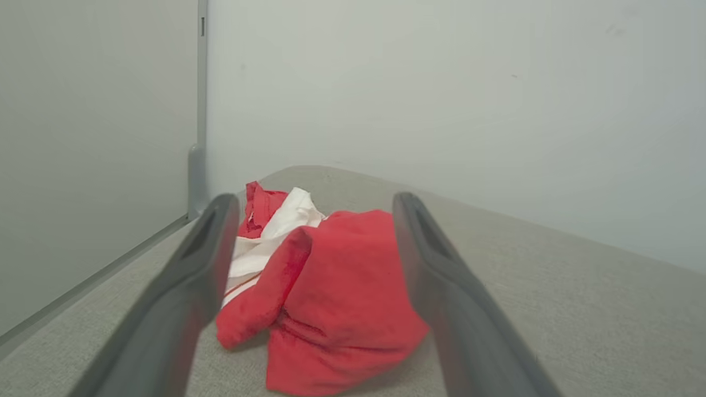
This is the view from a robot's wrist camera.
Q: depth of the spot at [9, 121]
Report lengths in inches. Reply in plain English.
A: Seen from the camera, the spot at [9, 121] lies at a depth of 19.6 inches.
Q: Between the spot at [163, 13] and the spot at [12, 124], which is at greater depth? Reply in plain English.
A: Of the pair the spot at [163, 13] and the spot at [12, 124], the one farther out is the spot at [163, 13].
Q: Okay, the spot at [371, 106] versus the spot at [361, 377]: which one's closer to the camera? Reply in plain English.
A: Comparing the spot at [371, 106] with the spot at [361, 377], the nearer to the camera is the spot at [361, 377].
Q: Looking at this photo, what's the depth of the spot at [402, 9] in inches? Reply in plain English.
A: Along the camera's viewing axis, the spot at [402, 9] is 25.0 inches out.
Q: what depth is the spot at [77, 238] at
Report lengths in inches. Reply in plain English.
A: As far as I can tell, the spot at [77, 238] is 26.2 inches from the camera.
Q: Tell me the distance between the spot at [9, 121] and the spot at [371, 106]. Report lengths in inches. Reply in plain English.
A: Going straight from the spot at [9, 121] to the spot at [371, 106] covers 22.1 inches.
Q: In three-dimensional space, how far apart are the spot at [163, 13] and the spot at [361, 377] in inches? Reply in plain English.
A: The distance of the spot at [163, 13] from the spot at [361, 377] is about 28.8 inches.
